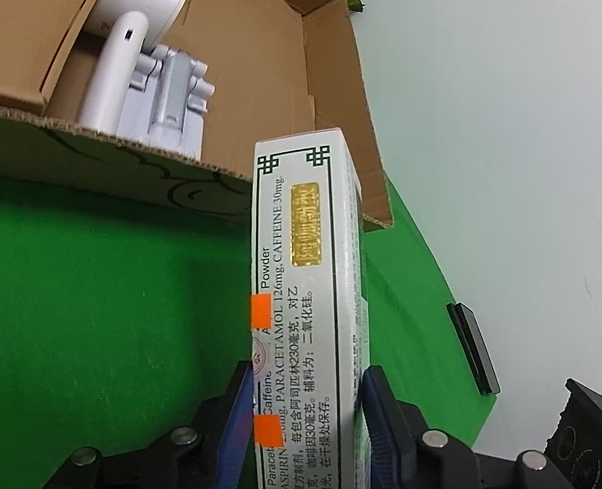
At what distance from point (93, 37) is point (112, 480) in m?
0.236

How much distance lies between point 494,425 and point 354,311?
22.85 inches

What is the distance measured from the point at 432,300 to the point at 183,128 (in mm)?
407

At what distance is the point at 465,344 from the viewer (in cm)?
46.6

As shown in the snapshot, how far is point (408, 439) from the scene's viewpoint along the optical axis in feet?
0.238

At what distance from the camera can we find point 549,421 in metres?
0.417

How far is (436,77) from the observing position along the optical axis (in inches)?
26.42

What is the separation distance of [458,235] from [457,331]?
20.1cm

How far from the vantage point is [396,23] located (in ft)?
2.511

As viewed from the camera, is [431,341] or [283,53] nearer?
[283,53]

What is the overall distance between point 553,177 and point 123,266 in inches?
25.48

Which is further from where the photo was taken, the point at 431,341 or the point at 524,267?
the point at 524,267

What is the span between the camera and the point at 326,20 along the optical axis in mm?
353

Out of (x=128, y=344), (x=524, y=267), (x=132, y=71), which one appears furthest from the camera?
(x=524, y=267)

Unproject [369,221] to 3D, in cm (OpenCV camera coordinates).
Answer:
(5.0, -1.7, 24.9)

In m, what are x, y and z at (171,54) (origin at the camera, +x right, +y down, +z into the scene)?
(-0.084, -0.127, 0.189)

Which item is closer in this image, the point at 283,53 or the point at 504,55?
the point at 283,53

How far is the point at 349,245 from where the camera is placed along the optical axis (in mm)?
114

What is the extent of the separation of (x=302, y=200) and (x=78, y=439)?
125 millimetres

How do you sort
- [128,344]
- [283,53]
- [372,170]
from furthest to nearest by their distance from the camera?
1. [283,53]
2. [372,170]
3. [128,344]

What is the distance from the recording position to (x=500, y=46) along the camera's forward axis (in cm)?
56.5

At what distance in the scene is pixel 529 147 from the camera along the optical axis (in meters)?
0.519

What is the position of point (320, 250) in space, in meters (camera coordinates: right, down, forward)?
(0.006, 0.002, 0.115)
